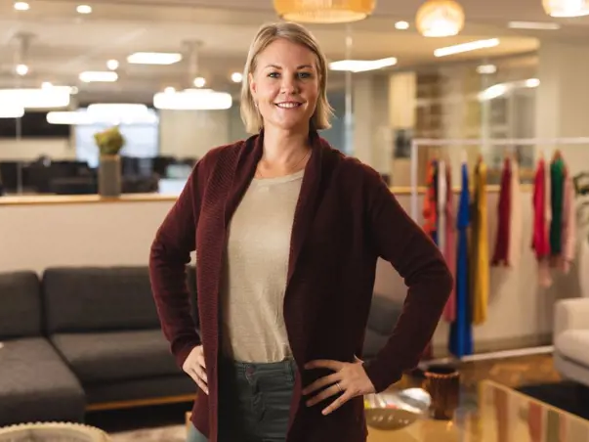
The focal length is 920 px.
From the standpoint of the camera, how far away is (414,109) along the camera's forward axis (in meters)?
6.31

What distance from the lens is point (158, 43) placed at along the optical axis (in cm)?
565

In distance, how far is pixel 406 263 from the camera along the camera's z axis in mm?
1588

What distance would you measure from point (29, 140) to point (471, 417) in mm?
3027

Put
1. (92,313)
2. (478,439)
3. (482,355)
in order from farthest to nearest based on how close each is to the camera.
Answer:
(482,355), (92,313), (478,439)

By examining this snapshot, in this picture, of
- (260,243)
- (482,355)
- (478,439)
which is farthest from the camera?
(482,355)

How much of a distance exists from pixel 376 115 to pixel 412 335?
4.69 meters

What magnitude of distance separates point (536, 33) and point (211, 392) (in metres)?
5.48

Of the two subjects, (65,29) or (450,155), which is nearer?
(65,29)

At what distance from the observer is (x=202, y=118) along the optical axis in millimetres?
5744

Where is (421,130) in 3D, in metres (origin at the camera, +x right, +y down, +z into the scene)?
(0.88, -0.62, 6.35)

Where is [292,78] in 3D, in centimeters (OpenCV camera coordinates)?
(0, -24, 158)

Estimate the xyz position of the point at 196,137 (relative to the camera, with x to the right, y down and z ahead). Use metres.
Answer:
(-0.61, -0.52, 5.73)

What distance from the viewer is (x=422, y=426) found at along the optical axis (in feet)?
11.8

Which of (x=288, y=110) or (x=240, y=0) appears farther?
(x=240, y=0)

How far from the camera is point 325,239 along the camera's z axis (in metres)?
1.53

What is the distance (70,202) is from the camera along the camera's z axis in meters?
5.29

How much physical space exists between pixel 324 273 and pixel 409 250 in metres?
0.16

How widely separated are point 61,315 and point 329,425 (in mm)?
3578

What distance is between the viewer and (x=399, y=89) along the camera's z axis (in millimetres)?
6250

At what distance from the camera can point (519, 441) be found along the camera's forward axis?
3460 millimetres

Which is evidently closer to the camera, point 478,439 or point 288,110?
point 288,110

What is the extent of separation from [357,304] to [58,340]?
3.52 meters
